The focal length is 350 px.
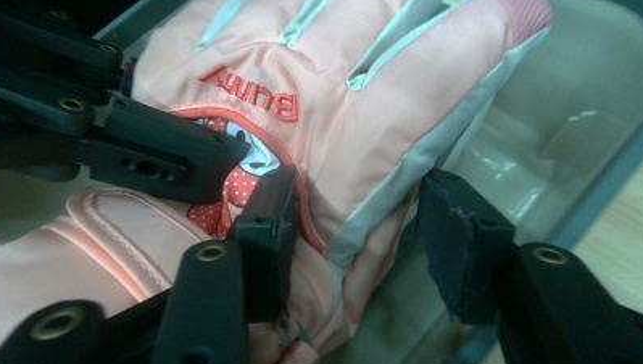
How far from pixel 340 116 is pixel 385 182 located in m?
0.02

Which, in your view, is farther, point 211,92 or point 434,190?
point 211,92

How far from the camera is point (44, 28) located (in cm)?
11.0

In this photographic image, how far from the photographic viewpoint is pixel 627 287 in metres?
0.15

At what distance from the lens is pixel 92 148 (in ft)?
0.29

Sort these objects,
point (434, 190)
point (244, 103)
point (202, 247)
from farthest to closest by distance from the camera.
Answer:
point (244, 103), point (434, 190), point (202, 247)

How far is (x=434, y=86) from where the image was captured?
8.3 cm

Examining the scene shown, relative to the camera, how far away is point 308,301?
0.09 m

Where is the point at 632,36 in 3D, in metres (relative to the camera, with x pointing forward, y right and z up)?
(0.118, 0.106, 0.050)

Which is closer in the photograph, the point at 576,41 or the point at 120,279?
the point at 120,279

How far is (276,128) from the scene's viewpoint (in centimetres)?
9.6

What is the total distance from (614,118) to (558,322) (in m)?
0.12

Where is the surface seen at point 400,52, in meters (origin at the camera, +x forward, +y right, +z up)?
(0.087, 0.020, 0.033)

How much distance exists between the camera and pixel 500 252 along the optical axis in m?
0.07

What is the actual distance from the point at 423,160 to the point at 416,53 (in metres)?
0.03

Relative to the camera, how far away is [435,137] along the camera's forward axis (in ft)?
0.29

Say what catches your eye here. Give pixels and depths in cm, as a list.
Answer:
- bin (595,108): 14.3 cm

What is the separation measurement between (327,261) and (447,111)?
5.0 centimetres
